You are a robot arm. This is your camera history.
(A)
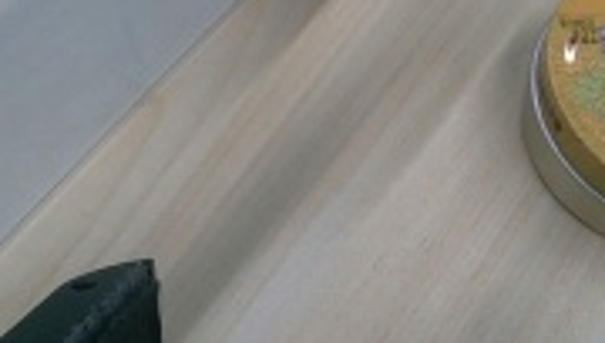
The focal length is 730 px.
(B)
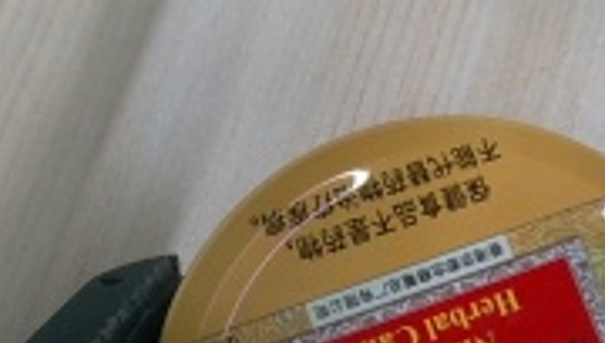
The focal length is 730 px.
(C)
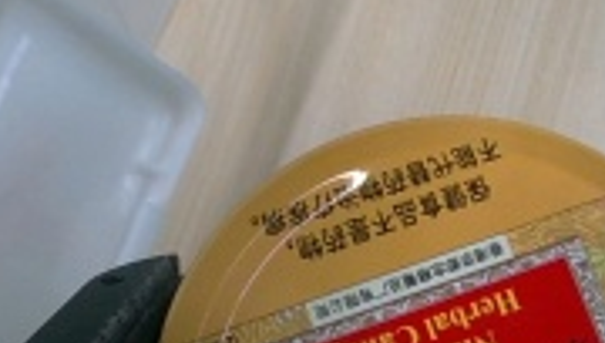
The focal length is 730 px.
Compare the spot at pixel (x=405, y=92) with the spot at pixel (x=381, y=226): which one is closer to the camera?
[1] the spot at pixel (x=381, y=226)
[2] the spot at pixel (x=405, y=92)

[1] the spot at pixel (x=381, y=226)

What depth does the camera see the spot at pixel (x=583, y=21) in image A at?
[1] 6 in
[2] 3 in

[1] 6 in

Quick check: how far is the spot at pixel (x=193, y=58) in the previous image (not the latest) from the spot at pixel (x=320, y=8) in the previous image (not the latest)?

1 in

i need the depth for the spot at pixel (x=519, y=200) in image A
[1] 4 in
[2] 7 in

[2] 7 in

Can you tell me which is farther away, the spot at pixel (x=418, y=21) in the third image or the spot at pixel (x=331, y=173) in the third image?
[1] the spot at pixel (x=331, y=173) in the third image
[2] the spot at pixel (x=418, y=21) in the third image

[2] the spot at pixel (x=418, y=21) in the third image

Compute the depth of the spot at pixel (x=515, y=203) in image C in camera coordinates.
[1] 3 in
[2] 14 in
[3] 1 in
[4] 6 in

[1] 3 in

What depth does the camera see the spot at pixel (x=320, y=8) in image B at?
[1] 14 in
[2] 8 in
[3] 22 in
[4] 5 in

[4] 5 in

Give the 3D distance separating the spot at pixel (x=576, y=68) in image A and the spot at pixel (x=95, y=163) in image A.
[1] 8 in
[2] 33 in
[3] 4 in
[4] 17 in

[3] 4 in

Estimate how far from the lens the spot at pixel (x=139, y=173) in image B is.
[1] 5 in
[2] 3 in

[1] 5 in

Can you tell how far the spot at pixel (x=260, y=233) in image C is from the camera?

3 in

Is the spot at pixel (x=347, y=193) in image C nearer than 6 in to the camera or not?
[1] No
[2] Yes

[2] Yes

